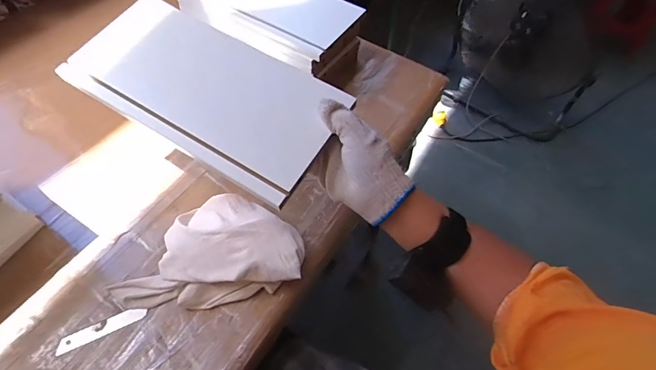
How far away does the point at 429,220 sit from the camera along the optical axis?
0.39m

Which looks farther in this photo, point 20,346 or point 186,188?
point 186,188

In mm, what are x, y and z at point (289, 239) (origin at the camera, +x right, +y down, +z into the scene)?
(-48, 68, 476)

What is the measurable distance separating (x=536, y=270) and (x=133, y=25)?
0.51 m

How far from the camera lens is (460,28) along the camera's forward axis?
6.600 feet

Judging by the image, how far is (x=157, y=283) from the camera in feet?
1.51

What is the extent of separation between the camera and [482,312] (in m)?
0.40

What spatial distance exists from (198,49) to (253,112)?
0.11 metres

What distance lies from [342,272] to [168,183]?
2.961 feet

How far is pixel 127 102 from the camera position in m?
0.40

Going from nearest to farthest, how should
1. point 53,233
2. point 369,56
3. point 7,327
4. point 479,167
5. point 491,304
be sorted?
point 491,304 < point 7,327 < point 53,233 < point 369,56 < point 479,167

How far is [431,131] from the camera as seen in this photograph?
1.81 meters

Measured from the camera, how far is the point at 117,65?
1.459 ft

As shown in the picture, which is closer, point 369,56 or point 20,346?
point 20,346

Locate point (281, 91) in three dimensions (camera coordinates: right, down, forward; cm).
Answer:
(-6.3, -12.5, 51.6)

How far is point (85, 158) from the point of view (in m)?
0.58

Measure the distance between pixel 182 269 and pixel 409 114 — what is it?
0.43 meters

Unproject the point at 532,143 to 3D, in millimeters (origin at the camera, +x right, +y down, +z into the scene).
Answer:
(948, -194, 1774)

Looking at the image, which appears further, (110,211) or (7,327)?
(110,211)

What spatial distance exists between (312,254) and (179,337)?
0.601 feet

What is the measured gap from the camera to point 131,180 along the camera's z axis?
0.56m

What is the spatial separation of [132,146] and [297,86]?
28.5 cm

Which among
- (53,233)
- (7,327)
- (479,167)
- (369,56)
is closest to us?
(7,327)
